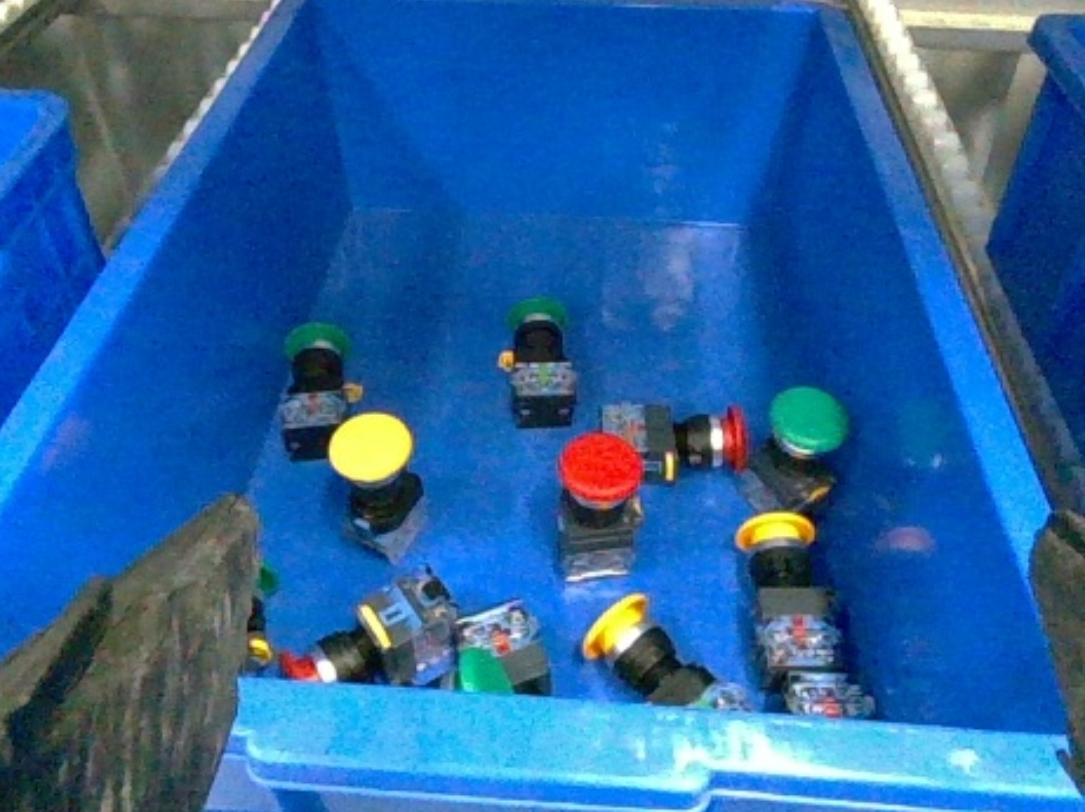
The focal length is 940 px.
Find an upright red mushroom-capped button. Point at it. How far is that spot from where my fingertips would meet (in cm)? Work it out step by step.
Where the fingertips would meet: pixel (630, 522), depth ≈ 10.2 cm
Upright red mushroom-capped button: pixel (598, 467), depth ≈ 43.8 cm
Forward = object depth - fingertip depth = 43.8 - 10.2 = 33.6 cm
Right of the fingertips ≈ 1.5 cm
Down from the fingertips ≈ 4.5 cm
Total distance = sqrt(forward^2 + right^2 + down^2) = sqrt(33.6^2 + 1.5^2 + 4.5^2) = 33.9 cm
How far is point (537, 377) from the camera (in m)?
0.547
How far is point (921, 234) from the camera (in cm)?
41.4
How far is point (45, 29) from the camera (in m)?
0.975
